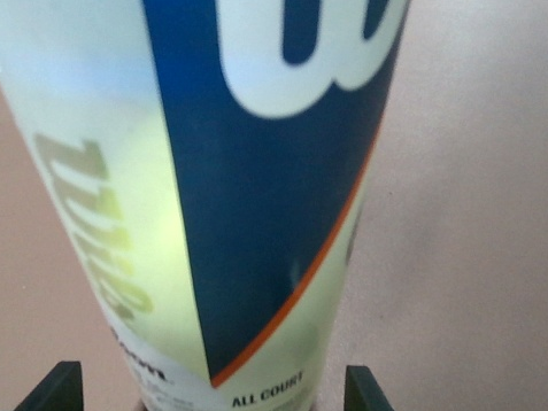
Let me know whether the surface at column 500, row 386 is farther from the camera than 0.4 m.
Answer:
No.
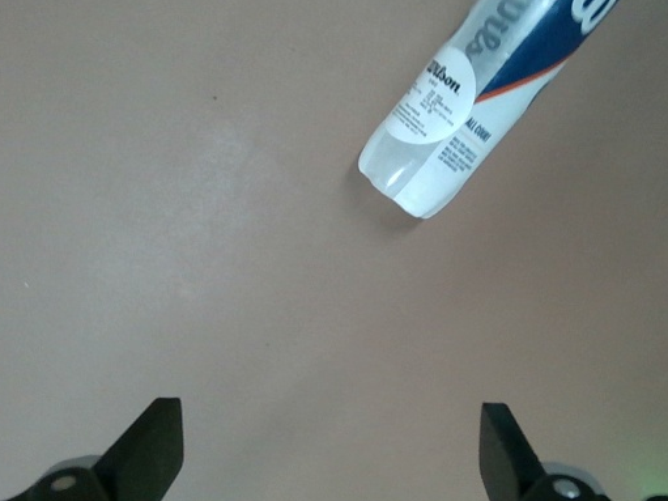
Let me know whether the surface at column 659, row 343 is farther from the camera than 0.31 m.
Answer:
Yes.
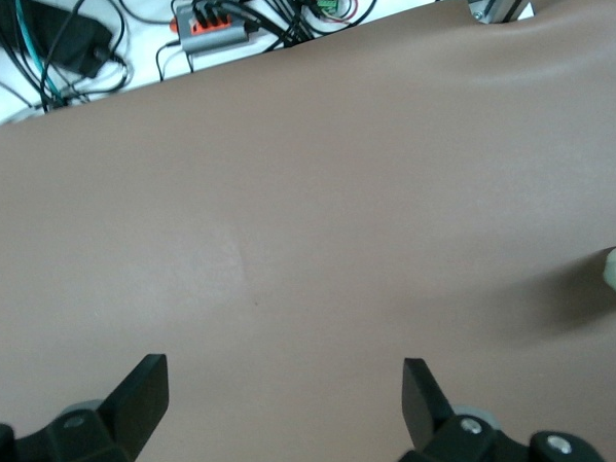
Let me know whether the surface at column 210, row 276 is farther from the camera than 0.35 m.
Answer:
Yes.
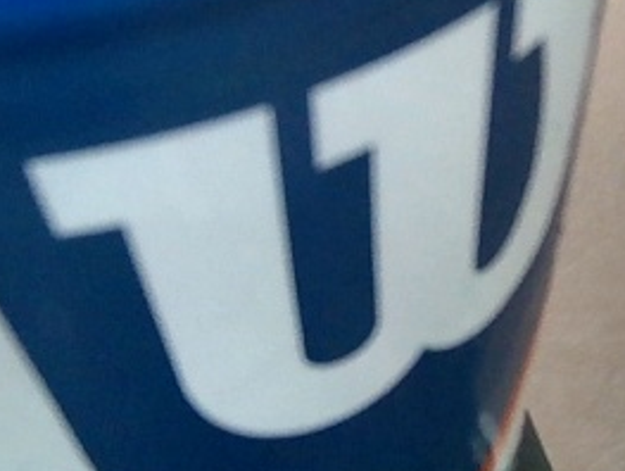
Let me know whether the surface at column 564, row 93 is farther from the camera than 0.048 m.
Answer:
Yes.
